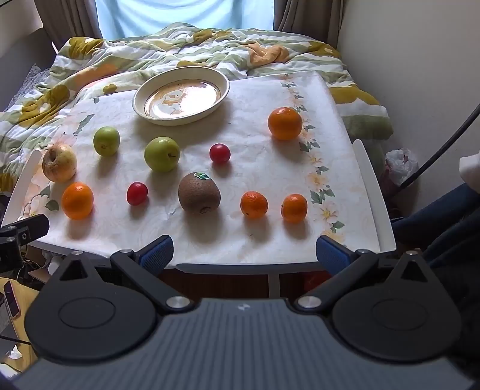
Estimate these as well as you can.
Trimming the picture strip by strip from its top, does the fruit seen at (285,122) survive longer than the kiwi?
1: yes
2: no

2

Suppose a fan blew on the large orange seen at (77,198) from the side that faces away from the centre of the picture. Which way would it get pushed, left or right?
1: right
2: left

1

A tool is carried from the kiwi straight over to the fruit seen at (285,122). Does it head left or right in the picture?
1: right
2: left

1

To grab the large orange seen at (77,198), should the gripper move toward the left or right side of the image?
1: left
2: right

1

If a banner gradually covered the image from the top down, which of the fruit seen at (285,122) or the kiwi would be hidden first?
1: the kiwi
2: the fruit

2

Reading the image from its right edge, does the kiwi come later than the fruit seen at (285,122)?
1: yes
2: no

1

